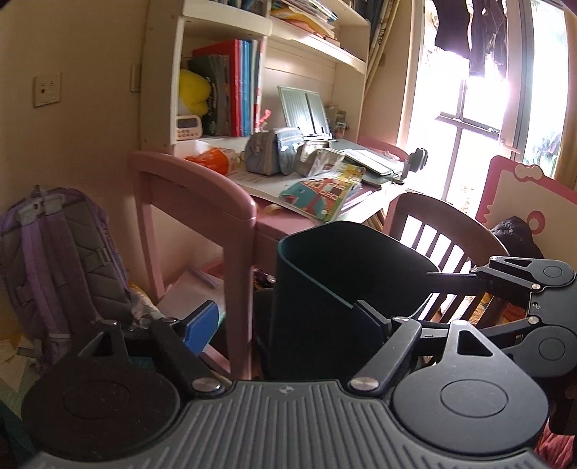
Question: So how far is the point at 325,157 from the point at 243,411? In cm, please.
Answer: 64.2 centimetres

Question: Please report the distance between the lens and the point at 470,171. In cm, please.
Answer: 237.4 centimetres

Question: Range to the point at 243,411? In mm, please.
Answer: 51 millimetres

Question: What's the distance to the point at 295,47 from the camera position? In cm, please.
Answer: 95.5 centimetres

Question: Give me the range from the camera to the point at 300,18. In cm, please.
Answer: 66.4 centimetres

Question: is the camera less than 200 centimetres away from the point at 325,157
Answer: yes

